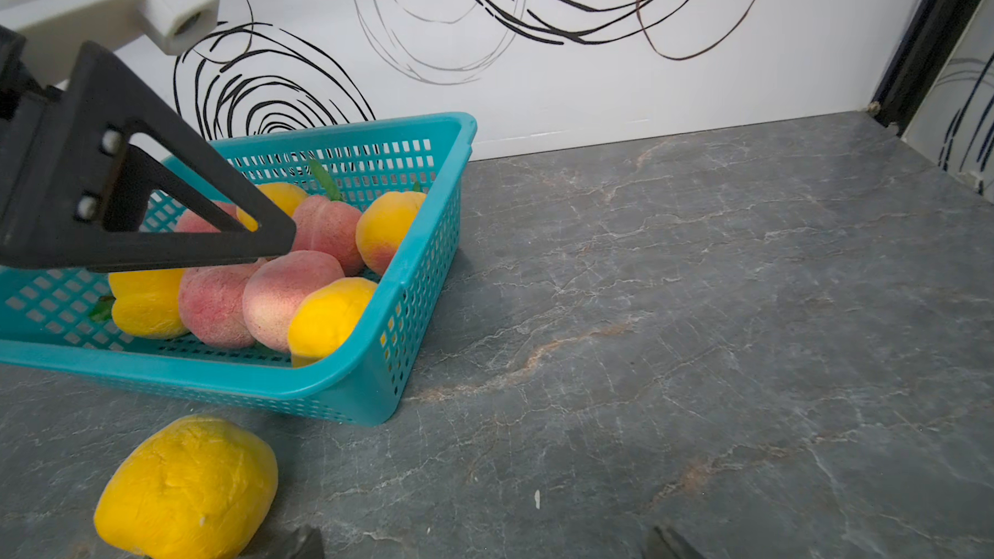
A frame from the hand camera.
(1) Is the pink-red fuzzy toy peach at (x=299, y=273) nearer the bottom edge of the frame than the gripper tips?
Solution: No.
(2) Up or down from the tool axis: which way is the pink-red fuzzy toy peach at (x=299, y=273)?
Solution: Down.
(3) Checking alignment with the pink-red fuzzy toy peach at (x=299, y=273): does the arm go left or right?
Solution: Left.
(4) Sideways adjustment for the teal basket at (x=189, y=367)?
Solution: Left by 5.7 inches.
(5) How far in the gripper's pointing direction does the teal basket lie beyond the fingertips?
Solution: 3.1 inches.
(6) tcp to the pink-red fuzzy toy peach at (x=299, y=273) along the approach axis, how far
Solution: 7.3 inches.
